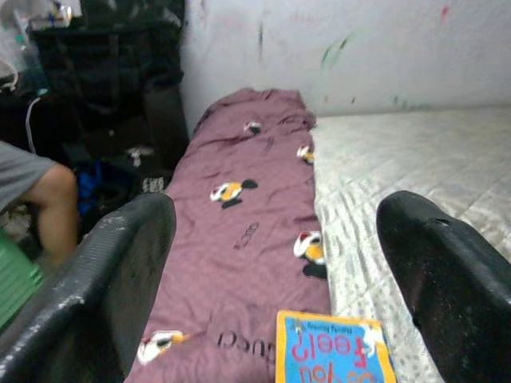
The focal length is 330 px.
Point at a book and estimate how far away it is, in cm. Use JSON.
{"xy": [332, 349], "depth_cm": 43.8}
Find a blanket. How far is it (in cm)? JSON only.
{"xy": [239, 207], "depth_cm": 80.1}
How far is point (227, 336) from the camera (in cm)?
44.5
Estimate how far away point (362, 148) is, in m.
1.09
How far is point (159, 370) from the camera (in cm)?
40.2
